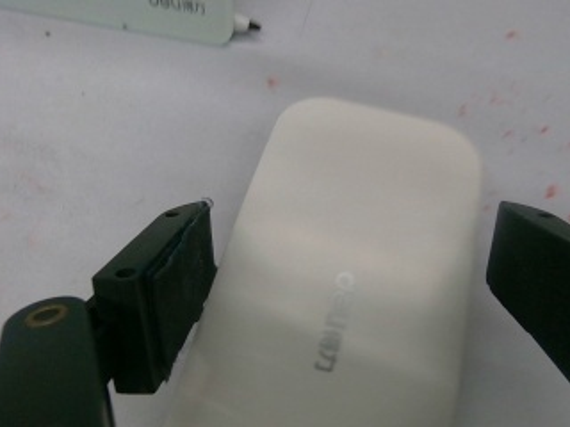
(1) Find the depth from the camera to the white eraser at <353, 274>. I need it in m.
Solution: Around 0.085 m
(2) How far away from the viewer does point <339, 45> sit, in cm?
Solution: Around 14.9 cm
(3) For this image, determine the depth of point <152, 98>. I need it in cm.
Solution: Around 14.5 cm
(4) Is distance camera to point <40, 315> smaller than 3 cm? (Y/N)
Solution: N
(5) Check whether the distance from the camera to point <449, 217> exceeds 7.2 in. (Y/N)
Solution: N
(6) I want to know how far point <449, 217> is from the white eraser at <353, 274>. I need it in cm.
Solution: Around 2.6 cm
